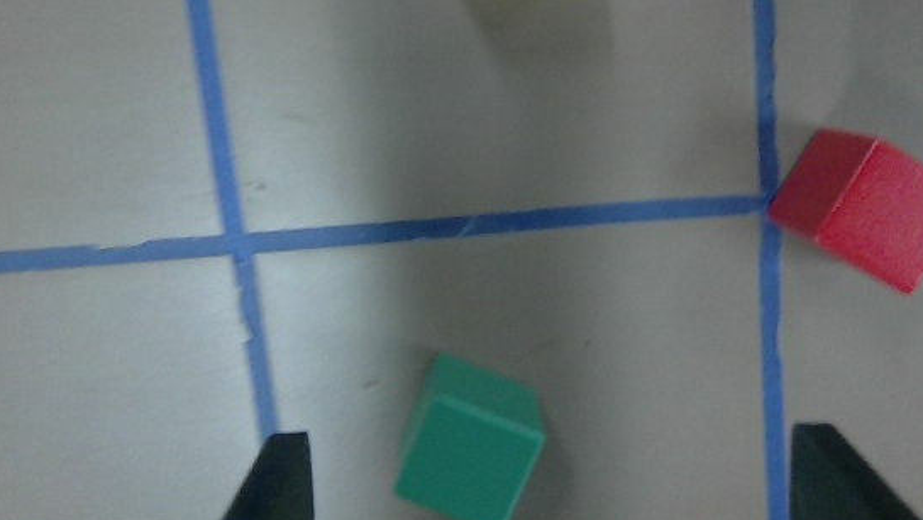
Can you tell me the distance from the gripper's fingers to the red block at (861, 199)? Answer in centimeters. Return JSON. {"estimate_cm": 21.7}
